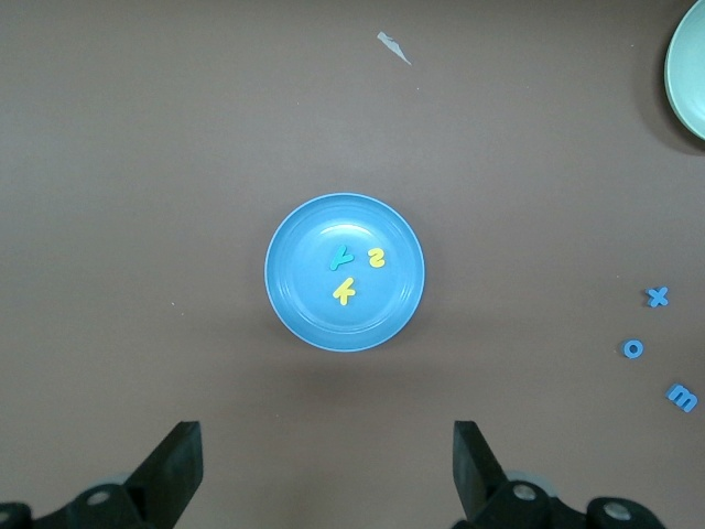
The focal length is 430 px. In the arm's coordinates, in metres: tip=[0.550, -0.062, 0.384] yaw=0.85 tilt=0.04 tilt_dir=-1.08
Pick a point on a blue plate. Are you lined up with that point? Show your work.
Blue plate: at (297, 298)
Going straight down, the gripper lands at: (352, 280)
Offset right in the picture ≈ -0.069 m
Offset up in the picture ≈ -0.021 m
Picture right, in the arm's axes = (cos(yaw), sin(yaw)) = (cos(0.85), sin(0.85)) = (0.660, 0.751)
Picture up, in the arm's axes = (-sin(yaw), cos(yaw)) = (-0.751, 0.660)
Move = offset right × picture right + offset up × picture up = -0.069 × (0.660, 0.751) + (-0.021) × (-0.751, 0.660) = (-0.030, -0.066) m
Target = tip + move = (0.550, -0.062) + (-0.030, -0.066) = (0.520, -0.128) m
Length of the move = √((-0.030)² + (-0.066)²) = 0.072 m
Lined up (within 0.02 m)? 0.072 ≥ 0.02, so no
